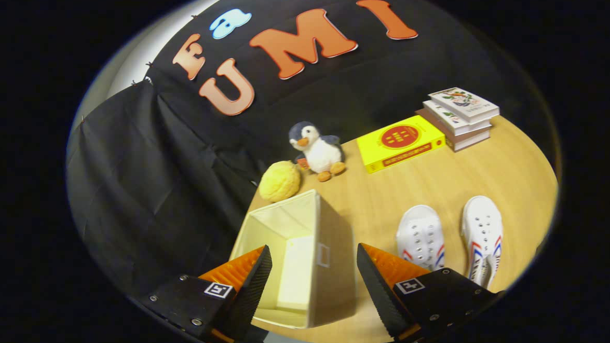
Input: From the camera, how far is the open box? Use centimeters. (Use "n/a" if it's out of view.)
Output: 38.9 cm
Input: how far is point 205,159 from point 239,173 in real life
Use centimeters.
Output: 25.8 cm
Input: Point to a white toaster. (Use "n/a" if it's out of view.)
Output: n/a
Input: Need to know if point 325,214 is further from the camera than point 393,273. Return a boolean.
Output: true
